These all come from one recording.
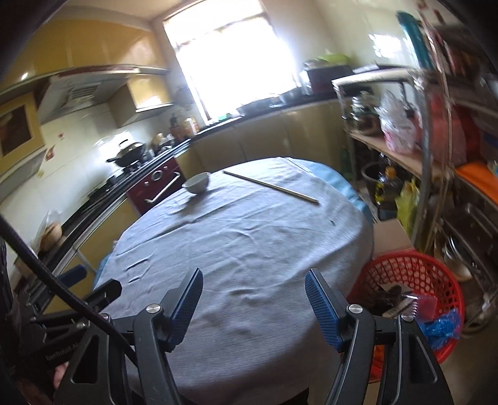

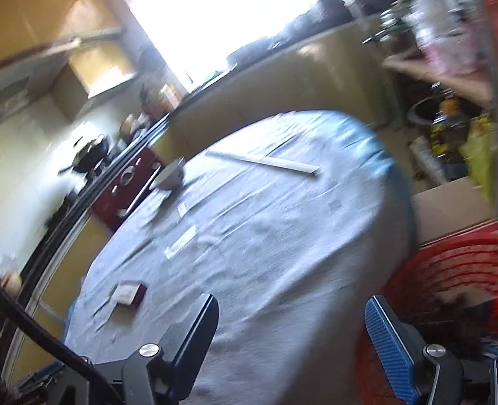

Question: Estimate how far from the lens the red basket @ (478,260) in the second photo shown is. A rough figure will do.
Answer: ~21 centimetres

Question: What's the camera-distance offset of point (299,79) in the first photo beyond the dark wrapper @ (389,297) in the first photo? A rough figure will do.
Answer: ~137 centimetres

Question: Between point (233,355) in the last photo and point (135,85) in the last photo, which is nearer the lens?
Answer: Point (233,355) in the last photo

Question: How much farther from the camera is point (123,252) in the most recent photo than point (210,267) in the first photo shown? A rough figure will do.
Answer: 28 centimetres

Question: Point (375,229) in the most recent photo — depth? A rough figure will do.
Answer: ~22 centimetres

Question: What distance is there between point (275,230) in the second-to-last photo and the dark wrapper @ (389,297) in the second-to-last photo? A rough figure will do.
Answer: ~26 centimetres

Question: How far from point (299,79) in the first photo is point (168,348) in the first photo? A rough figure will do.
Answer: ~227 centimetres

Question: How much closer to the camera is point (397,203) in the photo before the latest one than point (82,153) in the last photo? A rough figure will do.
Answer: 73 centimetres

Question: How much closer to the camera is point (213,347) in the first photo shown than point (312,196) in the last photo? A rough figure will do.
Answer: 11 centimetres

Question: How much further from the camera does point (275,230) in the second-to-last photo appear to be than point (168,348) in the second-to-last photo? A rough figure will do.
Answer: ~33 centimetres

